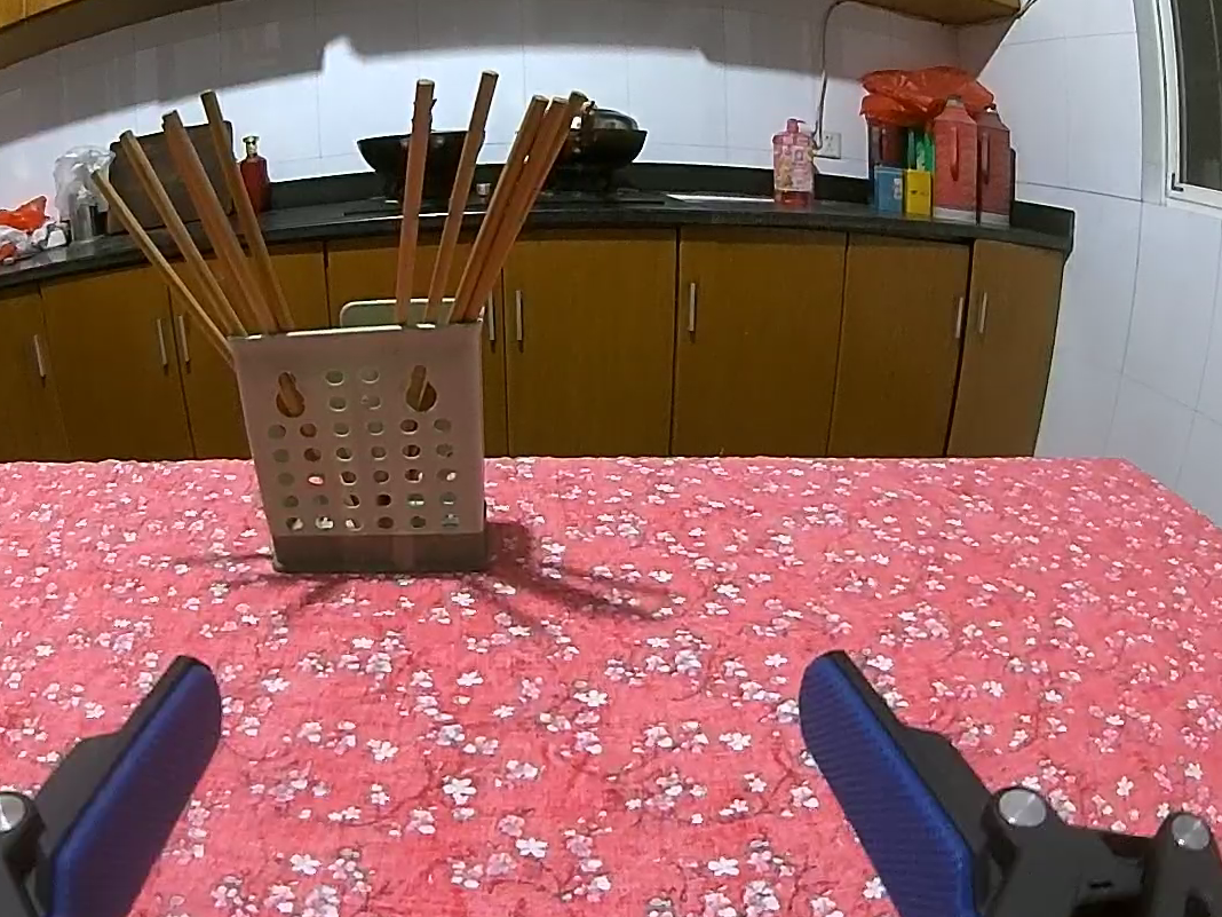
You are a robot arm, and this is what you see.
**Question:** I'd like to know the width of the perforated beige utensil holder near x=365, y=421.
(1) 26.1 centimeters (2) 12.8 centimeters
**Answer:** (2) 12.8 centimeters

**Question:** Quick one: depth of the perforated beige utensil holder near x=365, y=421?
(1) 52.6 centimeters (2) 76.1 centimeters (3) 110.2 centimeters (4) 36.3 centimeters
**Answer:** (4) 36.3 centimeters

